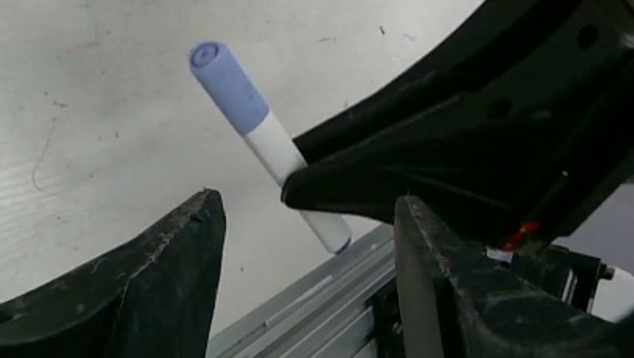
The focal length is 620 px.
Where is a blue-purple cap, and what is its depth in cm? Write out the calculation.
Pixel: (217, 68)
Endpoints: (212, 97), (244, 73)
Apparent size = √((244 - 212)² + (97 - 73)²) = 40 px
Actual size ≈ 1.2 cm
Depth = focal length · actual size / apparent size = 620 · 1.2 / 40 = 18.6 cm
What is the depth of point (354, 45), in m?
0.461
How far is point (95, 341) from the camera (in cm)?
7.3
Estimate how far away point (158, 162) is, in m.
0.329
